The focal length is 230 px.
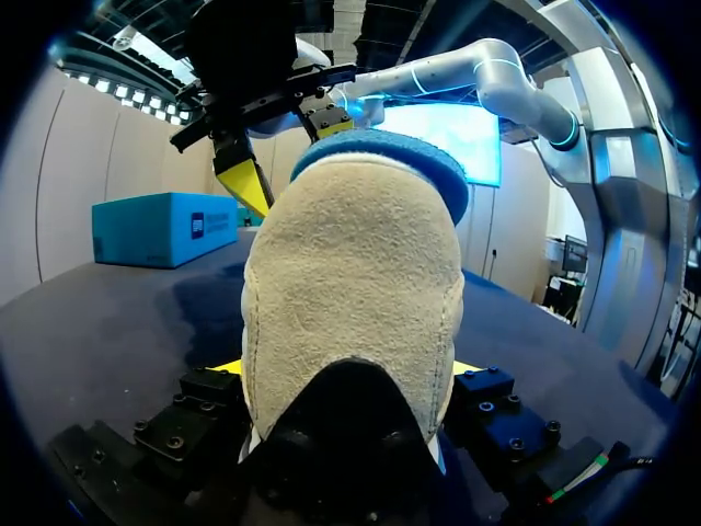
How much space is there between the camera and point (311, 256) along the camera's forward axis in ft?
0.222

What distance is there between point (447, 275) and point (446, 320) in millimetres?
14

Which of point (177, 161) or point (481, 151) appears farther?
point (177, 161)

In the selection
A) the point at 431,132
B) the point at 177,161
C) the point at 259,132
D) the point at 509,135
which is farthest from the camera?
the point at 509,135

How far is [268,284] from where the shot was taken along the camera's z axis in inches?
2.70

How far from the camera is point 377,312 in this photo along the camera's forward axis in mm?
64

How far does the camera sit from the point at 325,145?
0.081 m

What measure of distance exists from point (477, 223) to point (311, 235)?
2.497 m

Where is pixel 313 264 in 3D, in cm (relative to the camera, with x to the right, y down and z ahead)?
(-1.0, -0.1, 6.7)

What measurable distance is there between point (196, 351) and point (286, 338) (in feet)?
0.463

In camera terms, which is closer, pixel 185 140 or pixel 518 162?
pixel 185 140

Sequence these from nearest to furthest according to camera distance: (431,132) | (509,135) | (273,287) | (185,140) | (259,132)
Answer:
1. (273,287)
2. (185,140)
3. (259,132)
4. (431,132)
5. (509,135)

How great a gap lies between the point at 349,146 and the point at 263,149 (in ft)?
8.670

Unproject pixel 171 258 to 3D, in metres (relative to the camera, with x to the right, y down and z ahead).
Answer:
(-0.321, -0.019, 0.331)

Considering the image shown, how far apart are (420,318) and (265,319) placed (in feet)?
0.153

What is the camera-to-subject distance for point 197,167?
6.884ft

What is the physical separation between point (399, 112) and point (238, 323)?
1971 millimetres

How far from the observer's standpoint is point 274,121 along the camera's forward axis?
141 mm

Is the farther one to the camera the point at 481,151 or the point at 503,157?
the point at 503,157

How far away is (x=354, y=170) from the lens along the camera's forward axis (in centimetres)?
6.9

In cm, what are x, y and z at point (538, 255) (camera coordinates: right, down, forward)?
(231.0, -15.2, 212.1)

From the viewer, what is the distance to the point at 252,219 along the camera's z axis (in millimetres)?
1735

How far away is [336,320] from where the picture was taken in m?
0.064
